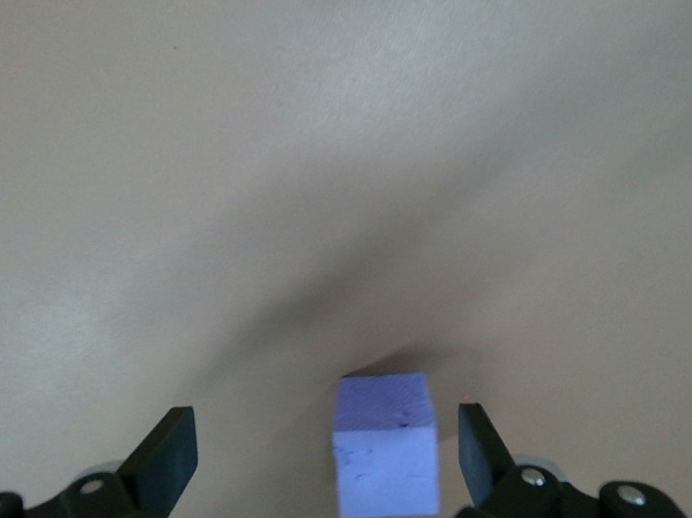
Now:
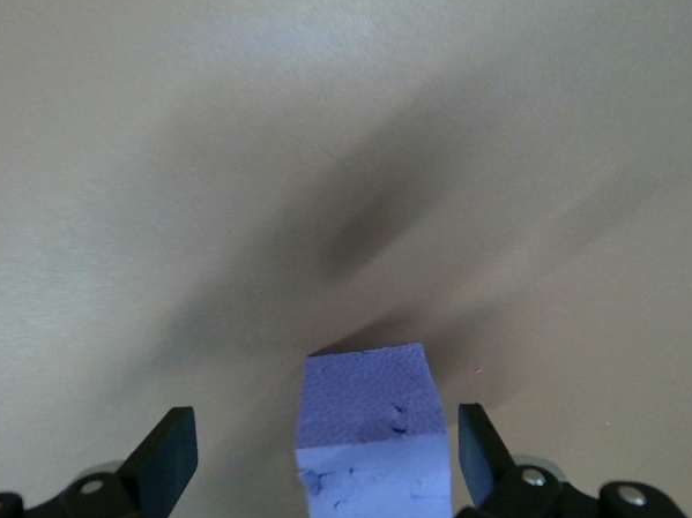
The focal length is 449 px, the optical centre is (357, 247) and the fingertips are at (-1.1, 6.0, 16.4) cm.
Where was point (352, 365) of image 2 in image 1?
[373, 384]
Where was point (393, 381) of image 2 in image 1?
[401, 395]
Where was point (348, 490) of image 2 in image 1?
[366, 466]
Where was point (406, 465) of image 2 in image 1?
[406, 450]
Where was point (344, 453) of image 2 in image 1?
[365, 438]
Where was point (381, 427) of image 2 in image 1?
[391, 422]
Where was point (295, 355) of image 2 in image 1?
[331, 376]
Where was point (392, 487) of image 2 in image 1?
[396, 467]
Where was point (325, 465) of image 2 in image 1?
[351, 445]
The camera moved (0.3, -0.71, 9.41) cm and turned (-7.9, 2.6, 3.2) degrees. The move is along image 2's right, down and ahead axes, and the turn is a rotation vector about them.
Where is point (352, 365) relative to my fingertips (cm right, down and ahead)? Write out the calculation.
Match in image 1: (373, 384)
Lens distortion: small
Corrected for the turn = (373, 384) rotated by (7.9, -2.6, -3.2) degrees = (358, 318)
Parallax in y = 318 − 365 = -47 px
Pixels from centre = 318 − 247 = 71 px
Depth = (focal length × move down − pixels from centre × move ahead) / parallax = (449 × (-0.71) − 71 × 9.41) / (-47) = (-318.79 − 668.11) / (-47) = -986.9 / (-47) = 21.0 cm
Right of the camera = (x − centre x) × depth / focal length = (352 − 357) × 21.0 / 449 = -0.2 cm
Down from the camera = (y − centre y) × depth / focal length = (365 − 247) × 21.0 / 449 = 5.5 cm
Offset = (right, down, depth) − fingertips = (-0.2, 5.5, 21.0) − (-1.1, 6.0, 16.4) = (0.9, -0.5, 4.6) cm
Between the fingers? no
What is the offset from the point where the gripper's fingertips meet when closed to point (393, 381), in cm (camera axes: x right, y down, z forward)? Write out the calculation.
Match in image 1: (401, 395)
Lens distortion: small
Corrected for the turn = (401, 395) rotated by (7.9, -2.6, -3.2) degrees = (386, 327)
Parallax in y = 327 − 381 = -54 px
Pixels from centre = 327 − 247 = 80 px
Depth = (focal length × move down − pixels from centre × move ahead) / parallax = (449 × (-0.71) − 80 × 9.41) / (-54) = (-318.79 − 752.8) / (-54) = -1071.59 / (-54) = 19.8 cm
Right of the camera = (x − centre x) × depth / focal length = (393 − 357) × 19.8 / 449 = 1.6 cm
Down from the camera = (y − centre y) × depth / focal length = (381 − 247) × 19.8 / 449 = 5.9 cm
Offset = (right, down, depth) − fingertips = (1.6, 5.9, 19.8) − (-1.1, 6.0, 16.4) = (2.7, -0.1, 3.4) cm
Between the fingers? no
